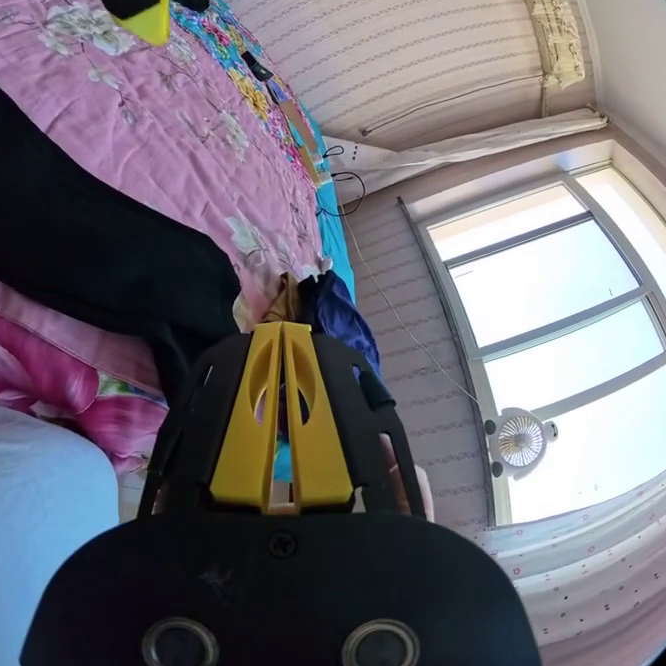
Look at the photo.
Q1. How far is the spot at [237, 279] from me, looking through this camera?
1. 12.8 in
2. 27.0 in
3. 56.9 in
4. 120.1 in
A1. 1. 12.8 in

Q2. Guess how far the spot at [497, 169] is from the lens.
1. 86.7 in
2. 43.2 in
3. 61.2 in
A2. 3. 61.2 in

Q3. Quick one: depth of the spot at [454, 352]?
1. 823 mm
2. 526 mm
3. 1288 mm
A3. 3. 1288 mm

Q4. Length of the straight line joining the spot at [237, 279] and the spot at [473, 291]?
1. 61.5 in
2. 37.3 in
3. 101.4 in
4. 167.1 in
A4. 1. 61.5 in

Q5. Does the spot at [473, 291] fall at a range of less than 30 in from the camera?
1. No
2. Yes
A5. 1. No

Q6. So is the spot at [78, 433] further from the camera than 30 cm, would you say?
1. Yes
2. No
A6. 2. No

